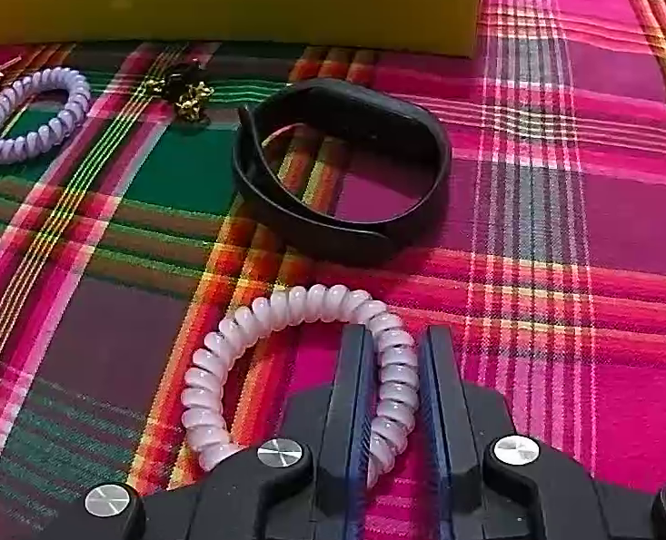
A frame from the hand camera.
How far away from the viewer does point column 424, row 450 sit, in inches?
Somewhere near 4.6 in.
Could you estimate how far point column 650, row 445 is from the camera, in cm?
Depth: 11.0 cm.
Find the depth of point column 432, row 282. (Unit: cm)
Maybe 14.2 cm.
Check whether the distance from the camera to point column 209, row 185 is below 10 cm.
No
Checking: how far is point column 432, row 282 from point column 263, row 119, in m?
The distance is about 0.070 m.
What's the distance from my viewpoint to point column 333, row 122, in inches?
It's roughly 6.6 in from the lens.
